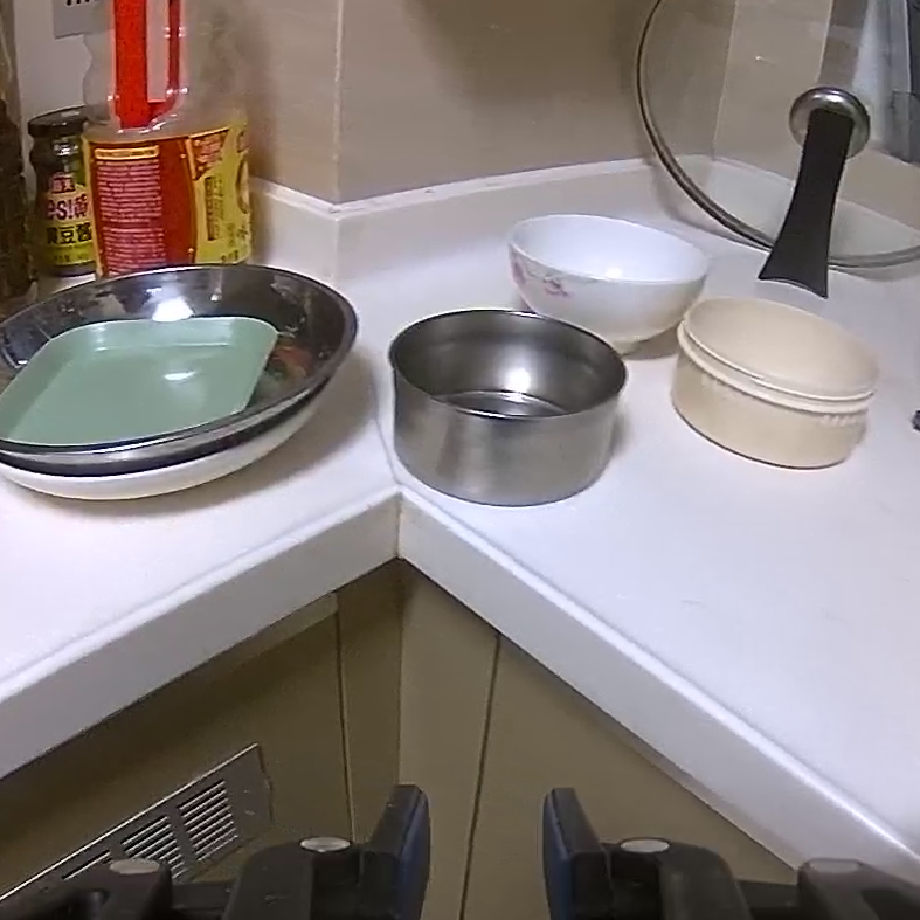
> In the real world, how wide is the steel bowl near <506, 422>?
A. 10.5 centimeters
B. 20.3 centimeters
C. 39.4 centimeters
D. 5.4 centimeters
A
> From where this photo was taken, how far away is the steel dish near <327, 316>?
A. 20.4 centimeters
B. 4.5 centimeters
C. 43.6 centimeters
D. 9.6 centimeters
C
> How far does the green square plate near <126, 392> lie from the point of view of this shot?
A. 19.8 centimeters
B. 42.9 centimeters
B
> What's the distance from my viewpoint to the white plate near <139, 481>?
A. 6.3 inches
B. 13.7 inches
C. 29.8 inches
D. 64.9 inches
B
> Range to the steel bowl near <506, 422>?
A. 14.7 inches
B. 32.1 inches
A
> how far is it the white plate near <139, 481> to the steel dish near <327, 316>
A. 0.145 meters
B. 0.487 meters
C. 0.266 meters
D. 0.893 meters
A
